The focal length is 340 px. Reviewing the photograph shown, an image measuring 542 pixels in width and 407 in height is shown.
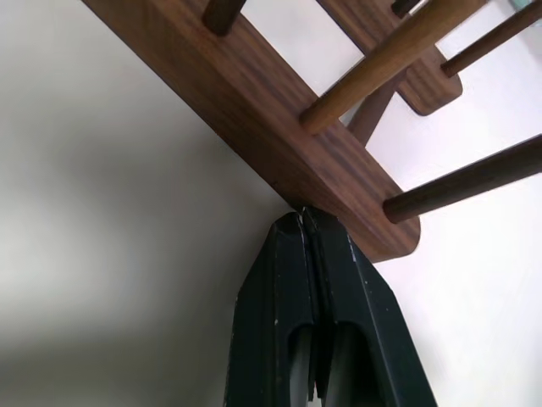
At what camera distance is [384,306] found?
62 mm

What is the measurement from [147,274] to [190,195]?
0.95 inches

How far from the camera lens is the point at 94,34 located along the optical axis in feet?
0.308

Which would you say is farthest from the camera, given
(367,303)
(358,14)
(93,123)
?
(358,14)

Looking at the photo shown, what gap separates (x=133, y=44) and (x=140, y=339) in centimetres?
7.9

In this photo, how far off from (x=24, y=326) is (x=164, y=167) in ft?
0.157

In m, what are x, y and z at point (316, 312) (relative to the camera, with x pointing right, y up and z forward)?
(0.009, -0.020, 0.062)

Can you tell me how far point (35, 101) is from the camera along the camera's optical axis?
0.081 metres

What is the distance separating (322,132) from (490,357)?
125 mm

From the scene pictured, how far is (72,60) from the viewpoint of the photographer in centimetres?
8.8

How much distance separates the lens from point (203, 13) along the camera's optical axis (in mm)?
80

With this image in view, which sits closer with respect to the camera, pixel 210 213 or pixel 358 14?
pixel 210 213

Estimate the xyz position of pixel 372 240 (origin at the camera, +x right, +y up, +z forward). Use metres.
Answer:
(0.031, -0.011, 0.099)

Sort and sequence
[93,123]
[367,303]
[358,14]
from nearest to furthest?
[367,303]
[93,123]
[358,14]

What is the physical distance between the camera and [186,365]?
8.0 cm

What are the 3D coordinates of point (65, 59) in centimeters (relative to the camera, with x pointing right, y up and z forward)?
(-5.3, 3.8, 8.8)

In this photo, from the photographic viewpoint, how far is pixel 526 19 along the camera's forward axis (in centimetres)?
14.8

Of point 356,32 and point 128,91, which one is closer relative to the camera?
point 128,91

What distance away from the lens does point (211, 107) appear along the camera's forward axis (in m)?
0.095

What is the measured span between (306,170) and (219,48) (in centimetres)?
3.7

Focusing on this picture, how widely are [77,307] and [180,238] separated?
2.8 cm

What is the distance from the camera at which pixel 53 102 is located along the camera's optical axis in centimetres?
8.3

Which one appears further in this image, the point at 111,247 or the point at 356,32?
the point at 356,32
